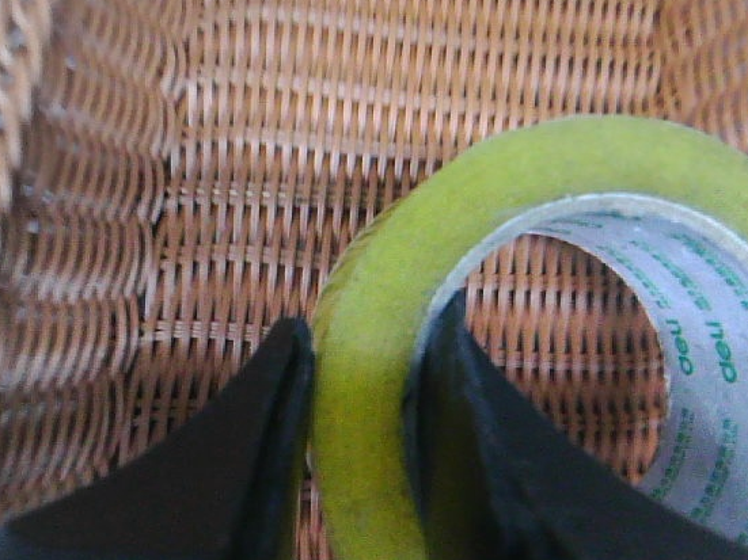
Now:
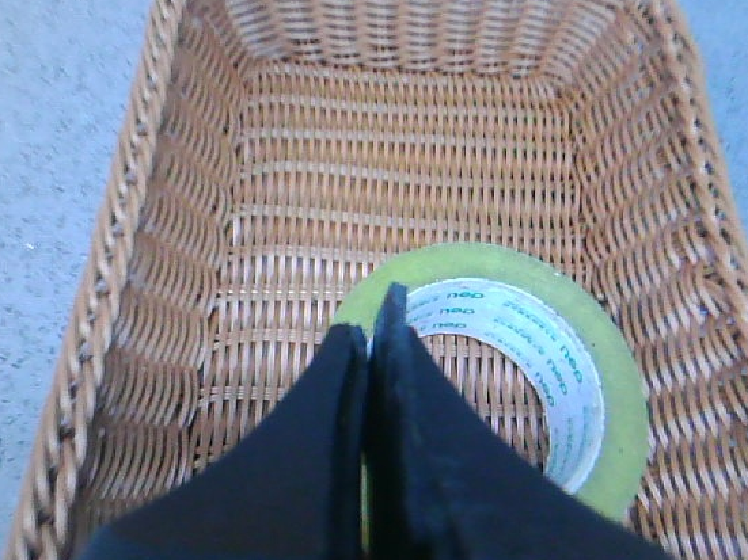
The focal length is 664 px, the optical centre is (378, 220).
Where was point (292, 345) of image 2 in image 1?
[264, 267]
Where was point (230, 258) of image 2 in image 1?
[183, 142]
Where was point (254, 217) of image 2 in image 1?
[217, 86]
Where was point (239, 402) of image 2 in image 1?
[194, 341]
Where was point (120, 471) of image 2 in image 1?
[20, 460]
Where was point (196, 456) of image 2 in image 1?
[136, 411]
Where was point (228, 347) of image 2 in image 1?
[180, 267]
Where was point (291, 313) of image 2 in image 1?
[265, 225]
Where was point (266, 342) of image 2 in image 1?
[232, 262]
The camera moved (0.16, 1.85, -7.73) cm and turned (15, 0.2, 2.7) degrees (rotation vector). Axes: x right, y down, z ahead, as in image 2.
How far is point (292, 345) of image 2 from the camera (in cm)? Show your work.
In image 1: (264, 267)
Lens distortion: small
With the camera's turn undone = (264, 267) rotated by (-15, -0.2, -2.7) degrees = (262, 455)
Parallax in y = 455 − 345 = 110 px
Pixels from centre = 455 − 220 = 235 px
Depth = (focal length × move down − pixels from centre × move ahead) / parallax = (664 × 1.85 − 235 × (-7.73)) / 110 = (1228.4 − (-1816.55)) / 110 = 3044.95 / 110 = 27.7 cm
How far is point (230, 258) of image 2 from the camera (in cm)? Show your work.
In image 1: (183, 142)
Lens distortion: small
With the camera's turn undone = (183, 142) rotated by (-15, -0.2, -2.7) degrees = (180, 326)
Parallax in y = 326 − 258 = 68 px
Pixels from centre = 326 − 220 = 106 px
Depth = (focal length × move down − pixels from centre × move ahead) / parallax = (664 × 1.85 − 106 × (-7.73)) / 68 = (1228.4 − (-819.38)) / 68 = 2047.78 / 68 = 30.1 cm
